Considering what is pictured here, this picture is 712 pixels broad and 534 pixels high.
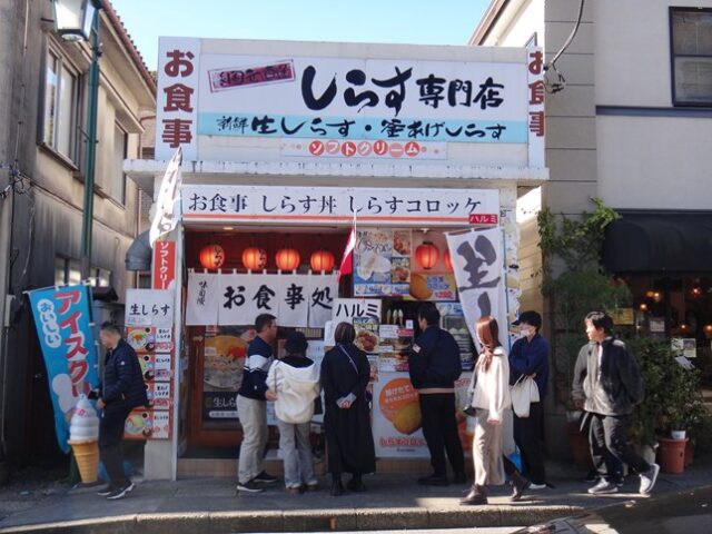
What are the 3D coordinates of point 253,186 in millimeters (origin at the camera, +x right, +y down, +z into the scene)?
(-1288, -1010, 8953)

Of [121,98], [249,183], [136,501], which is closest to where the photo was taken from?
[136,501]

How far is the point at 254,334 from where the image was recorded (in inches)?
406

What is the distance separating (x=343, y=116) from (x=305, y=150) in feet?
2.23

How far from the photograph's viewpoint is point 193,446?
33.8ft

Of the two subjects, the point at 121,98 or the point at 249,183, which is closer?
the point at 249,183

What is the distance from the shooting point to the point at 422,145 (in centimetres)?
944

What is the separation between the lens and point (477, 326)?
741 centimetres

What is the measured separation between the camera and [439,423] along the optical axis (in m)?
8.55

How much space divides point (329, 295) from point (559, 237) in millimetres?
3374

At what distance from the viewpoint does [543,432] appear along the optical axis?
1030 centimetres

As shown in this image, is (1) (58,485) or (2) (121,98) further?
(2) (121,98)

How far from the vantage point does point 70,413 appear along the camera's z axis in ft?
28.9

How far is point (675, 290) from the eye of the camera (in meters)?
10.8

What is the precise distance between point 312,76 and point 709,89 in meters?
6.29

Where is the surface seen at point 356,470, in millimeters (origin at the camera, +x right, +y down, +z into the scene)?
(6, 2293, 8078)

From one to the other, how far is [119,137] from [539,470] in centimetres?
1196

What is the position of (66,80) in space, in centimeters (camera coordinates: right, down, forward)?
(-494, -318, 1220)

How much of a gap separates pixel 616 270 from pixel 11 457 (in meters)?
8.59

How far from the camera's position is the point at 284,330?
34.4 ft

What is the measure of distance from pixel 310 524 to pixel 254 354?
2.07m

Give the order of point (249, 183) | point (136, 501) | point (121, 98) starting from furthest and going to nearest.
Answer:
point (121, 98)
point (249, 183)
point (136, 501)

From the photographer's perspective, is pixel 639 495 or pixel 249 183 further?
pixel 249 183
